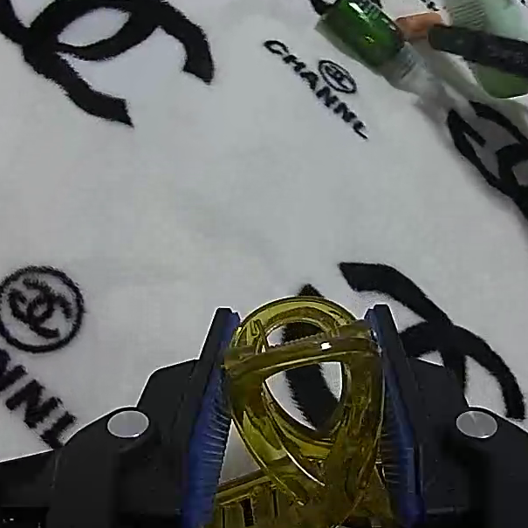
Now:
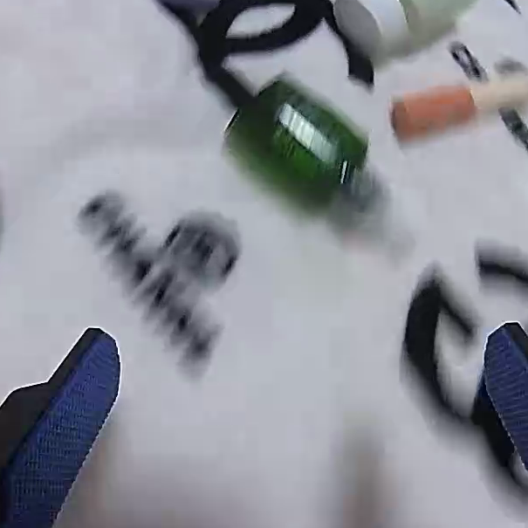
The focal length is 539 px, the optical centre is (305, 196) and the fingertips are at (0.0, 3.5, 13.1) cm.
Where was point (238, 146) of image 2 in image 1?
[326, 28]
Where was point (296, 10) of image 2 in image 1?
out of view
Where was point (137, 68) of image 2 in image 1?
out of view
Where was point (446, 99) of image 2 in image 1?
[429, 20]
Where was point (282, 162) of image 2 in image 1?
[363, 35]
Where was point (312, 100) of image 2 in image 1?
[367, 5]
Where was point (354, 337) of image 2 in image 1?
[428, 135]
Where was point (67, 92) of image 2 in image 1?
out of view
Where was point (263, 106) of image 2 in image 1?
[343, 3]
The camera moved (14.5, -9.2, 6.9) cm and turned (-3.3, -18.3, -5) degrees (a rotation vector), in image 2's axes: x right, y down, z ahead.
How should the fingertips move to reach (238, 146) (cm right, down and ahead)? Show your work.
In image 1: (326, 28)
Lens distortion: small
With the camera's turn undone = (326, 28) rotated by (3.3, 18.3, 5) degrees = (527, -10)
Parallax in x = 527 - 238 = 289 px
Pixels from centre = 527 - 305 = 222 px
Depth = (focal length * move right - pixels from centre * move ahead) / parallax = (539 * 14.5 - 222 * 6.9) / 289 = (7815.5 - 1531.8) / 289 = 6283.7 / 289 = 21.7 cm
Right of the camera = (x - centre x) * depth / focal length = (238 - 305) * 21.7 / 539 = -2.7 cm
Down from the camera = (y - centre y) * depth / focal length = (146 - 196) * 21.7 / 539 = -2.0 cm
Offset = (right, down, depth) - fingertips = (-2.7, -2.0, 21.7) - (0.0, 3.5, 13.1) = (-2.7, -5.5, 8.6) cm
If I closed now, would that point be between the fingertips? no
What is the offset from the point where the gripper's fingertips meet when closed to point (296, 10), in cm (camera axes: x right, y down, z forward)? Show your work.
In image 1: out of view, so can't triangulate
Depth ≈ 25.3 cm
Right of the camera ≈ -0.5 cm
Down from the camera ≈ -9.1 cm
Offset = (right, down, depth) - fingertips = (-0.5, -9.1, 25.3) - (0.0, 3.5, 13.1) = (-0.5, -12.6, 12.2) cm
If I closed now, would that point be between the fingertips? no
